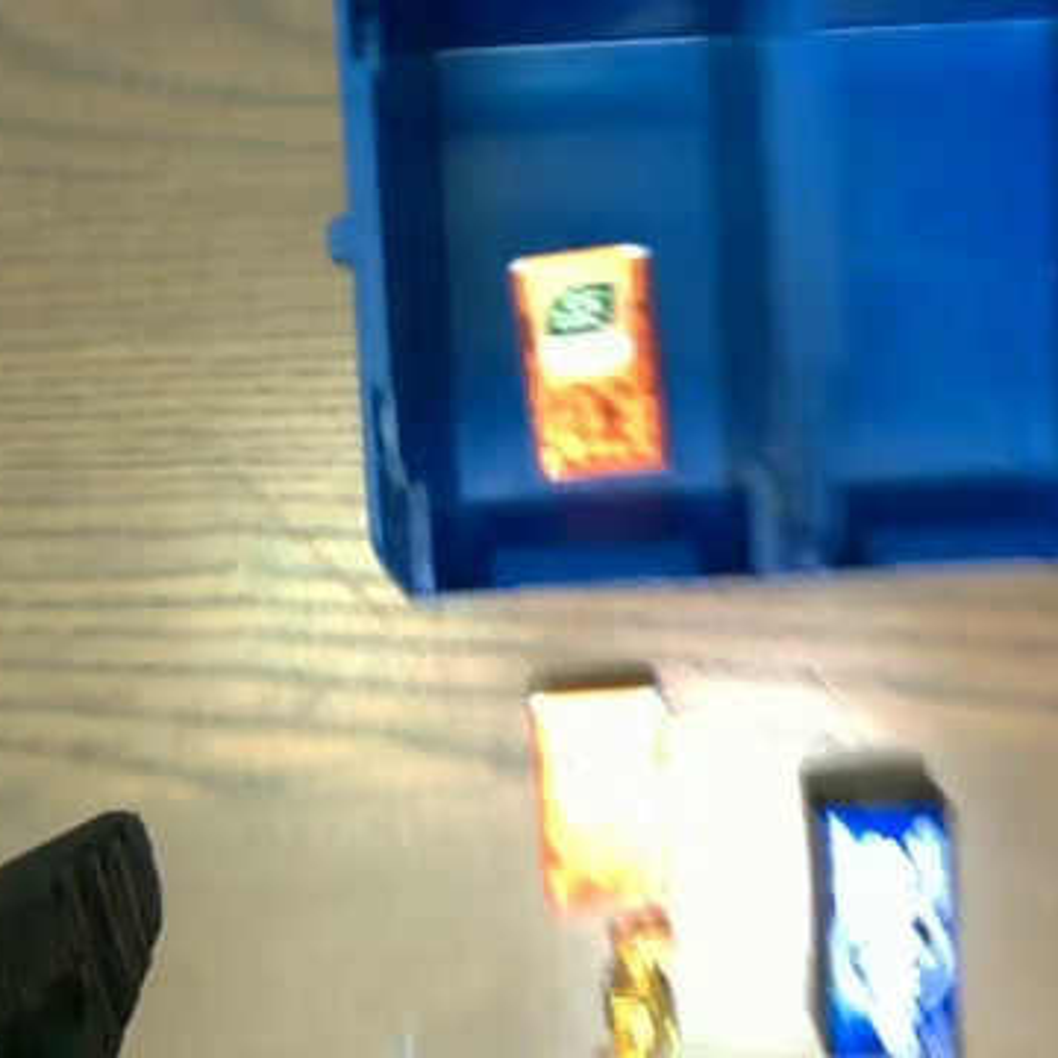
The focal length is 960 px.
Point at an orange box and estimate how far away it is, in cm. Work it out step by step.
Position in the image: (586, 289)
Opposite edges: (578, 252), (602, 477)
Span in pixels = sqrt((602 - 578)^2 + (477 - 252)^2) = 226 px
Actual span: about 6.3 cm
Depth = focal length * actual span / span in pixels = 960 * 6.3 / 226 = 26.8 cm
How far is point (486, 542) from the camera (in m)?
0.27
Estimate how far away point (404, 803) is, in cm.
29.3
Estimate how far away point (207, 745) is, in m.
0.29
